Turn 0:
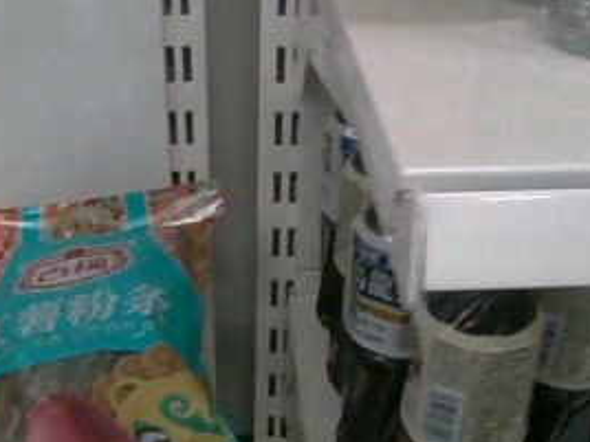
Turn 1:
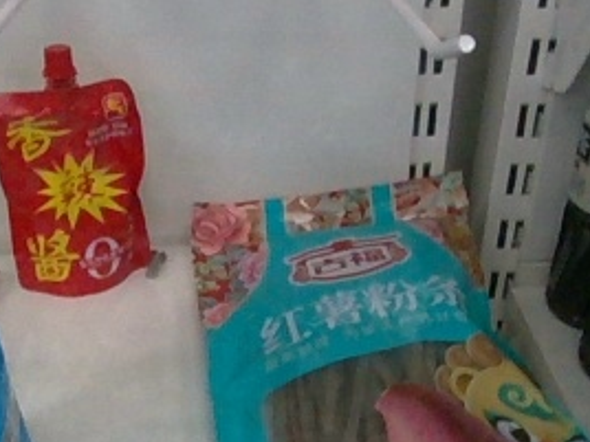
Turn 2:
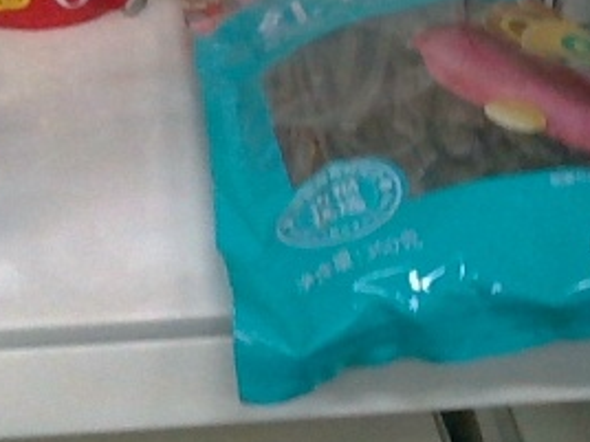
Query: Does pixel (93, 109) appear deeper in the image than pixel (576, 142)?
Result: yes
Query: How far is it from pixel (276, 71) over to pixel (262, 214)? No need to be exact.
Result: 0.11m
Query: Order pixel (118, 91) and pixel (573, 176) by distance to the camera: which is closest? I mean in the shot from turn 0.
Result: pixel (573, 176)
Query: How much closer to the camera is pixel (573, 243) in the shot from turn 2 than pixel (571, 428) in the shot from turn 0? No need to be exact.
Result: 0.24m
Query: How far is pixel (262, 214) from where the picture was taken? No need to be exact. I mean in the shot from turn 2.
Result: 0.29m
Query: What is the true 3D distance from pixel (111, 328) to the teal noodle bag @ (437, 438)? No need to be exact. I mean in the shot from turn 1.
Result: 0.24m
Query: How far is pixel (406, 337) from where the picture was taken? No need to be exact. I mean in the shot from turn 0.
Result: 0.48m
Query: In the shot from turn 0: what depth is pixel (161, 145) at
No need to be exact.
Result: 0.64m
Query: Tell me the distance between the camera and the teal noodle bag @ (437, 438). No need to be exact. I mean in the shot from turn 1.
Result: 0.44m
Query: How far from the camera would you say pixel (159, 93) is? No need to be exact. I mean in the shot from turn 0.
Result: 0.62m
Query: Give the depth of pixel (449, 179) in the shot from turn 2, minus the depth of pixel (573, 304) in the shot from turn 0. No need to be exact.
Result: -0.18m
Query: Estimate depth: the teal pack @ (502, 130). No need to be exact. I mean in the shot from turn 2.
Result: 0.30m
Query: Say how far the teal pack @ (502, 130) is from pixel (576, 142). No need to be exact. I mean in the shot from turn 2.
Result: 0.02m
